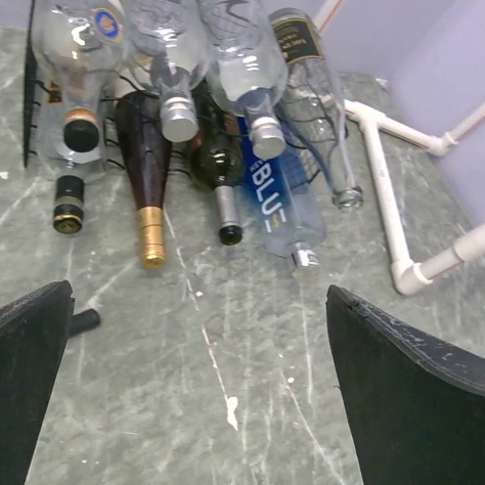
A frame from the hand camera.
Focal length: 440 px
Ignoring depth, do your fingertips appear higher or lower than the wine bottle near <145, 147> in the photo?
The fingertips are lower in the photo.
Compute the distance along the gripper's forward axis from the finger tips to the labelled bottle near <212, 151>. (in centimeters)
Close to 34.9 centimeters.
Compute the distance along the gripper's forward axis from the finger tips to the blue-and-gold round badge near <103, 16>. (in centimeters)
Close to 32.9 centimeters.
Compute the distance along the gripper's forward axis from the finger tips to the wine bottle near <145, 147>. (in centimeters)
Close to 33.1 centimeters.
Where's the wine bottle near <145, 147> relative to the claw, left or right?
Easy: left.
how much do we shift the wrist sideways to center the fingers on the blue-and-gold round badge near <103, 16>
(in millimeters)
Estimate: 99 millimeters to the left.
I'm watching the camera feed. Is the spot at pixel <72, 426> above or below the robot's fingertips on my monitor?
The spot at pixel <72, 426> appears below the robot's fingertips in the picture.
